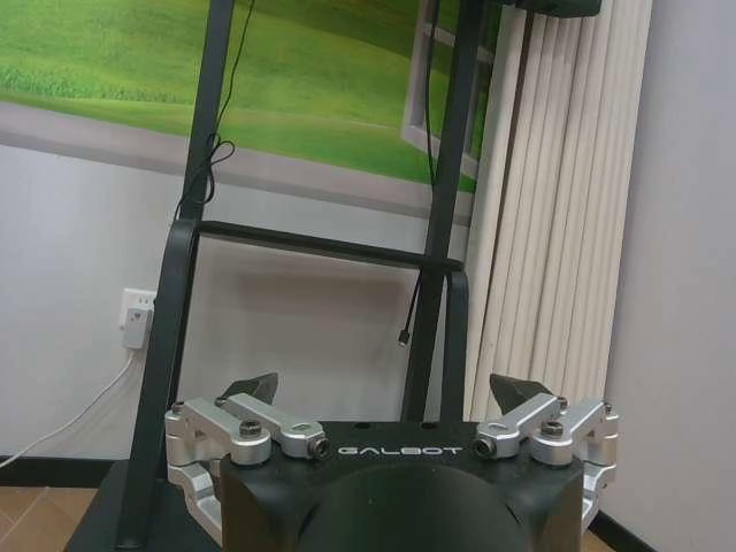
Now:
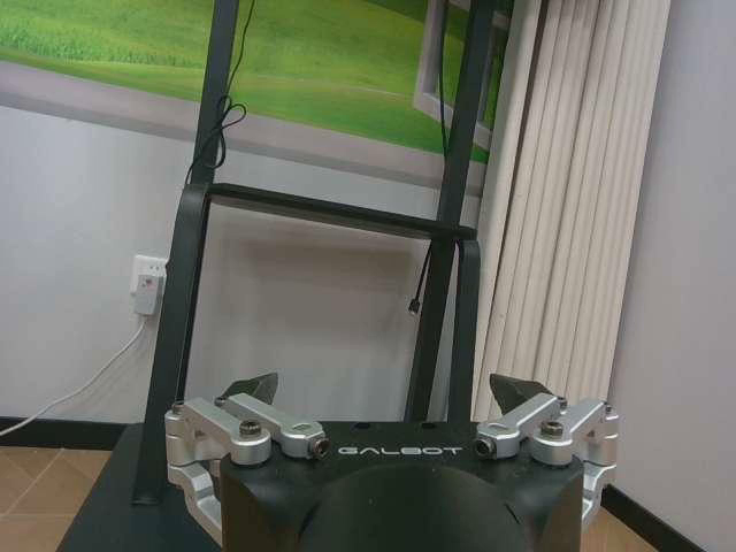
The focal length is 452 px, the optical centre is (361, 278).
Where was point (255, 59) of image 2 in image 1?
[245, 95]
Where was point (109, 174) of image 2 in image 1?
[99, 208]
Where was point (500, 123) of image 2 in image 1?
[487, 154]
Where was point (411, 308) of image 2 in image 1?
[401, 339]
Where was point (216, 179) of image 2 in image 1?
[205, 216]
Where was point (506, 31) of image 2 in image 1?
[490, 66]
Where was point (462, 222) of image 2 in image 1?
[451, 253]
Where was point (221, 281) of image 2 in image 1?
[211, 313]
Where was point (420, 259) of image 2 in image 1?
[409, 289]
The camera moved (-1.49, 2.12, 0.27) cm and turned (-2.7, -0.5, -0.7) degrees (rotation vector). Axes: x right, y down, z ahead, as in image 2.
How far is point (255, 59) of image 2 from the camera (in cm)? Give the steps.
Same point in image 1: (245, 95)
Lens distortion: small
Corrected for the turn = (245, 95) rotated by (2.7, 0.5, 0.7) degrees = (249, 69)
Parallax in y = 69 - 59 = 10 px
Pixels from centre = 69 - 278 = -209 px
Depth = (focal length · move down - pixels from centre · move ahead) / parallax = (452 · 2.12 - (-209) · 0.27) / 10 = (958.24 - (-56.43)) / 10 = 1014.67 / 10 = 101.5 cm
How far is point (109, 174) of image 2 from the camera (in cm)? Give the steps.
Same point in image 1: (99, 208)
Lens distortion: small
Corrected for the turn = (99, 208) rotated by (2.7, 0.5, 0.7) degrees = (103, 183)
Parallax in y = 183 - 174 = 9 px, too small to triangulate
Estimated depth ≈ 94.6 cm
